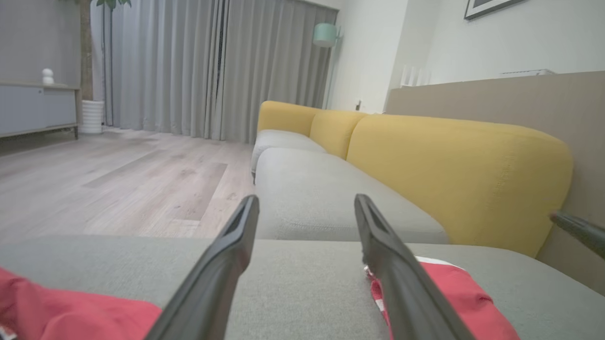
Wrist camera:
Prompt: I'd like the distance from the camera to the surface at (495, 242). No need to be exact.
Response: 679 mm

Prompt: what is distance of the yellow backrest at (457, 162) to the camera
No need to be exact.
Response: 781 mm

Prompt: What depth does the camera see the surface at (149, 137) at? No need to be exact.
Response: 2905 mm

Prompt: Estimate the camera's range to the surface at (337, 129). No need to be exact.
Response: 1911 mm

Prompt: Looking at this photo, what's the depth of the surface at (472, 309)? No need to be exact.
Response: 249 mm

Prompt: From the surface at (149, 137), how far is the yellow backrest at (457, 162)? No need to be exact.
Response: 3196 mm

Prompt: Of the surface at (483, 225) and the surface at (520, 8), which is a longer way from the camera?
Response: the surface at (520, 8)

